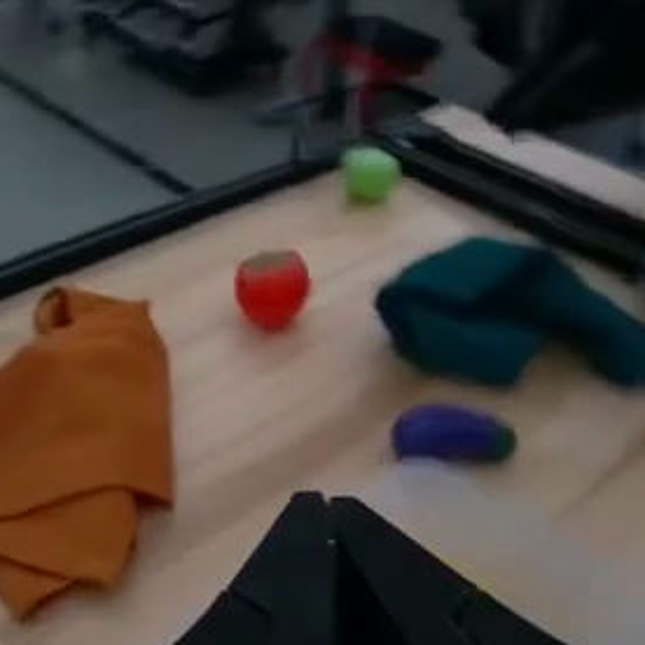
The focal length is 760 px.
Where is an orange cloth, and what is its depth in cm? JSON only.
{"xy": [26, 473], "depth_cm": 41.8}
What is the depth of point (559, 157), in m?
0.77
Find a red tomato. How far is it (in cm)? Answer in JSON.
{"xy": [269, 274], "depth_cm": 52.7}
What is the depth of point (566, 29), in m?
0.38
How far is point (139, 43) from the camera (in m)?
3.34
